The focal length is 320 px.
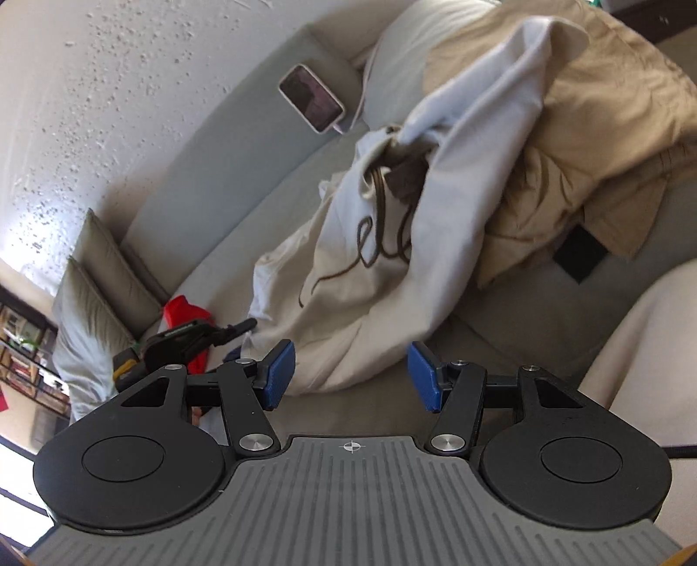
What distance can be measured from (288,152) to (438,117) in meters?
0.559

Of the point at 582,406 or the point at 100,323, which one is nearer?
the point at 582,406

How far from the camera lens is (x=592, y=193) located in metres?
0.142

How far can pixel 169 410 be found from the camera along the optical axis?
6.3cm

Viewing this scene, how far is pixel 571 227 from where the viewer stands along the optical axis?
164 mm

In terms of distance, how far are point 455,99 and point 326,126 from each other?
0.509m

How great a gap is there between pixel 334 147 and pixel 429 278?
47.2cm

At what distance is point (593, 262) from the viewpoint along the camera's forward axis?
0.536ft

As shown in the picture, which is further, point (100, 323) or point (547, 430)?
point (100, 323)

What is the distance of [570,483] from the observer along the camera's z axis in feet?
0.129

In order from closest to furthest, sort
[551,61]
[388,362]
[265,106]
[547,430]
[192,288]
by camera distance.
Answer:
1. [547,430]
2. [551,61]
3. [388,362]
4. [265,106]
5. [192,288]

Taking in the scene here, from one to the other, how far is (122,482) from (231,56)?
89.5 cm

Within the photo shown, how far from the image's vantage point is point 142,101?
68.1cm

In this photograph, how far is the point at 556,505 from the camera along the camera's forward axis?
35 mm

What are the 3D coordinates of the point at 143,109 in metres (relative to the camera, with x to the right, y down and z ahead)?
(-0.605, -0.471, 0.699)

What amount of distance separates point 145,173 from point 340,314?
36.68 inches

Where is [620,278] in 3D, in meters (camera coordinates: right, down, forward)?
(0.166, 0.003, 0.154)

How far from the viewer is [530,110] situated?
145 mm

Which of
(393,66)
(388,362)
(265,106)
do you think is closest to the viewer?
(388,362)

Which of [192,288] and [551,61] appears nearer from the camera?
[551,61]

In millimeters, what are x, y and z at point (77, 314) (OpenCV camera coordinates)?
(-974, 145, 825)

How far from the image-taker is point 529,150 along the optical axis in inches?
6.20

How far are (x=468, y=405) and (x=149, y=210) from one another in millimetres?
1031
